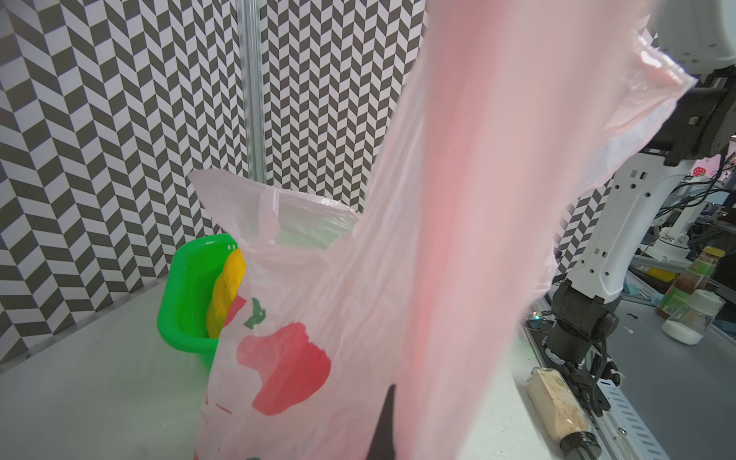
> Which of the two, the spot at 162,225 or the spot at 331,131, is further from the camera?
The spot at 331,131.
> camera to the spot at 538,335 distance pls
(in centimetres)
52.5 centimetres.
> What's farther from the viewpoint: the spot at 388,36 or the spot at 98,204?
The spot at 388,36.
> depth of the spot at 164,29
(in centimetres)
42.9 centimetres.
> Distance between the spot at 98,204 and the spot at 164,29 please
(in centimetres)
28.8 centimetres.
> Kindly provide the distance between the spot at 331,131 and the spot at 518,401. (in centimetres)
66.8 centimetres.
> how far away is the spot at 518,401 from the camera in this shot
(in centimetres)
38.9 centimetres.
> What's the as-the-crow-flies distance from the spot at 388,36 to the spot at 538,335? (in centimetres)
67.9 centimetres.
